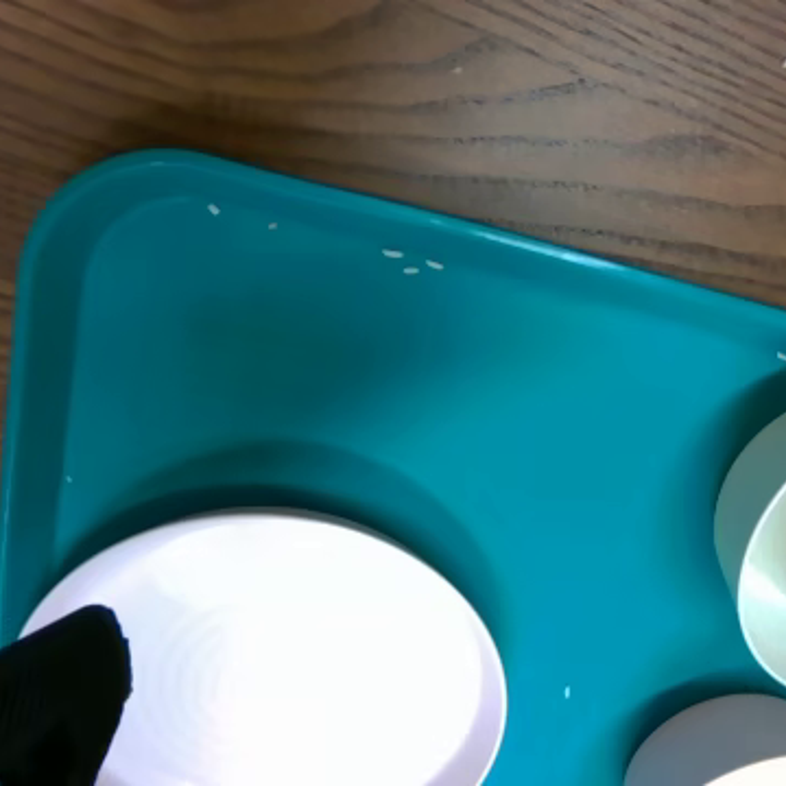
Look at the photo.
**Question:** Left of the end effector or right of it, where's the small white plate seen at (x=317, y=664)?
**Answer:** Left, that's it.

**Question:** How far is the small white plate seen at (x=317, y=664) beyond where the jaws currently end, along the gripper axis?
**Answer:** Roughly 138 mm.

